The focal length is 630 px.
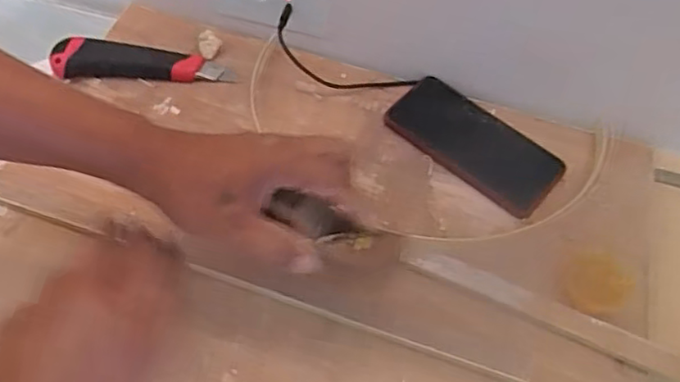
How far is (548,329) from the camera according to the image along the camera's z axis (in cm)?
47.1

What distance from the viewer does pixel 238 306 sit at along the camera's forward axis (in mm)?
472

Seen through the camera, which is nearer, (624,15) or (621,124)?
(624,15)

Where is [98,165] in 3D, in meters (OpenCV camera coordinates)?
(-0.147, -0.015, 0.383)

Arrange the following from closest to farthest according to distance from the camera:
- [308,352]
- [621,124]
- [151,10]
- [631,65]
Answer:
[308,352]
[631,65]
[621,124]
[151,10]

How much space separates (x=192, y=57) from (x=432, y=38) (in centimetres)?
22.3

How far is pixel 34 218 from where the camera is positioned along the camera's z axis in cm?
51.2

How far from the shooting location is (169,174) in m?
0.38

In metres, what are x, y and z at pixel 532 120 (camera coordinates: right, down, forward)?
(0.182, -0.066, 0.593)

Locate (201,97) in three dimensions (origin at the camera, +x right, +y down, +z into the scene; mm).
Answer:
(-129, -87, 586)

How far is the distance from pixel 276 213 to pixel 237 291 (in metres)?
0.10

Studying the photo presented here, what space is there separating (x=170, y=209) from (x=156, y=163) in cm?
3.1

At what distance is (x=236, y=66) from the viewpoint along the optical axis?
609mm

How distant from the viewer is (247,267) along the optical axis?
1.574ft

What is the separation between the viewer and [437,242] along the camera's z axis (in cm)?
49.4

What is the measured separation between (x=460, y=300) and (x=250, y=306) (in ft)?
0.52

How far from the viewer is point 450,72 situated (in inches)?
23.25

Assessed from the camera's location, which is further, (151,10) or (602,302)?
(151,10)

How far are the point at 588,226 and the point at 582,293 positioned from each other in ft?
0.23

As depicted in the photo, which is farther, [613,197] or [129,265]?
[613,197]

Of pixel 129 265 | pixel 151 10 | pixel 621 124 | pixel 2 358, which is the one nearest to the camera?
pixel 2 358

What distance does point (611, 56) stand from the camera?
51.6cm

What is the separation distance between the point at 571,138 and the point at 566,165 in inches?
1.40
